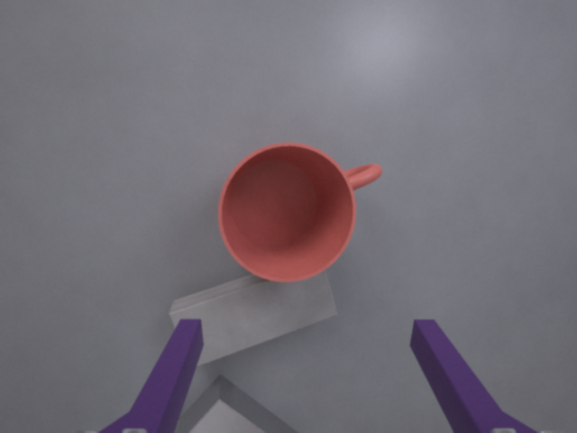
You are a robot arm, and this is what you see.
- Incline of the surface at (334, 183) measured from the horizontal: 87 degrees
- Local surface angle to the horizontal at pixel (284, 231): 0 degrees
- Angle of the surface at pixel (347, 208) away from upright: 1 degree
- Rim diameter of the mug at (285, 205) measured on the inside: 8.6 cm
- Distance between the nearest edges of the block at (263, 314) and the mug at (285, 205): 1.1 cm
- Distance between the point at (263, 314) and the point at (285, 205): 9.2 cm
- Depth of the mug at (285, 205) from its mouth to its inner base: 6.7 cm
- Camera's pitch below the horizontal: 77 degrees
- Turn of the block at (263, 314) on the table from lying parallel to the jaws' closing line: 16 degrees
